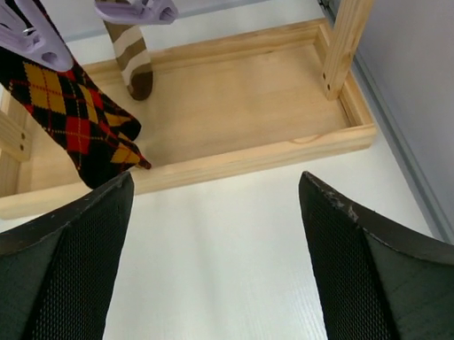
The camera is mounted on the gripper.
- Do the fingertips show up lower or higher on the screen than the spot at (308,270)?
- Higher
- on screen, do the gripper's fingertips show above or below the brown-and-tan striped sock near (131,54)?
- Below
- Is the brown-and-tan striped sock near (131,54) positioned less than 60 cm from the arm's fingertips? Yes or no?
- Yes
